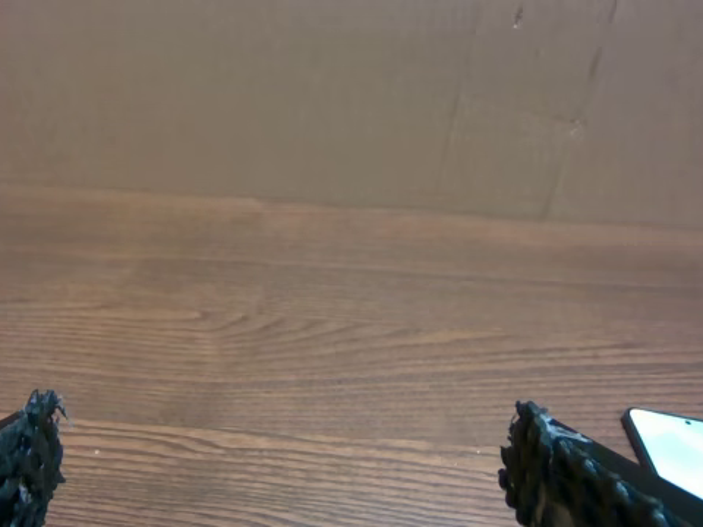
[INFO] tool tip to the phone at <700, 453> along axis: 14.1 cm
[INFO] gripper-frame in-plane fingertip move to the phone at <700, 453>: right: 25.6 cm, then down: 16.2 cm
